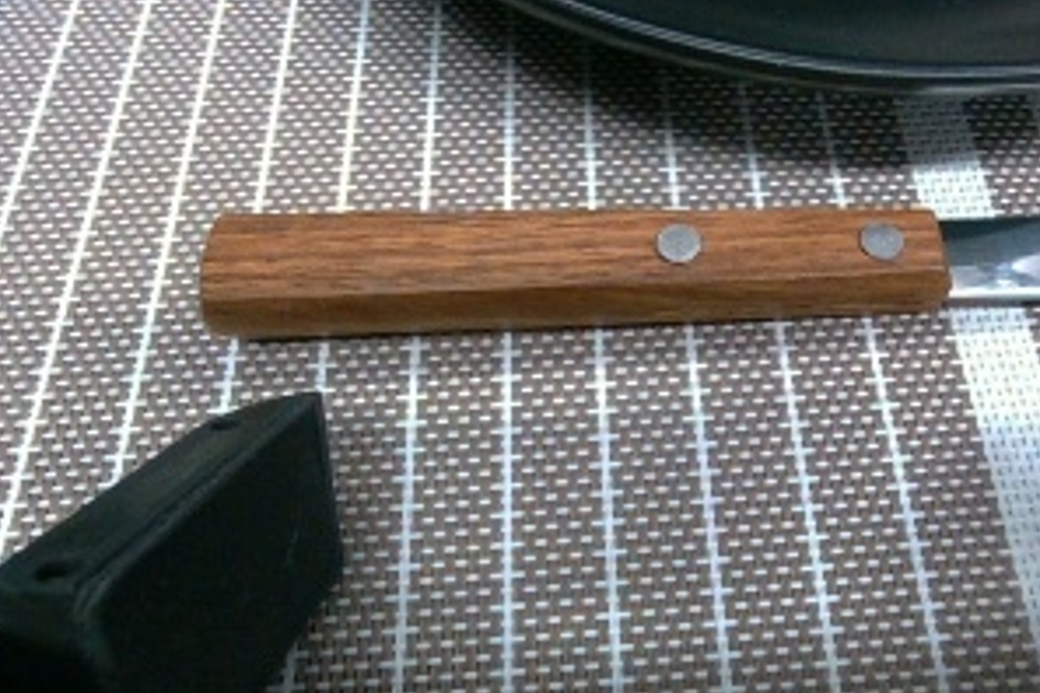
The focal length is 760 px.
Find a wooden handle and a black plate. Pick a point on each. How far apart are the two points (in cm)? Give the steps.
Wooden handle: at (344, 271), depth ≈ 9.7 cm
Black plate: at (908, 36), depth ≈ 10.4 cm
Difference across the image ≈ 8.2 cm
Depth difference = 10.4 - 9.7 = 0.7 cm
Straight-line distance = √(difference across the image² + depth difference²) = √(8.2² + 0.7²) = 8.2 cm
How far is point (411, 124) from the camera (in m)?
0.122
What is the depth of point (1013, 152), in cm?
12.1
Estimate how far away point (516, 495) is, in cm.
9.8
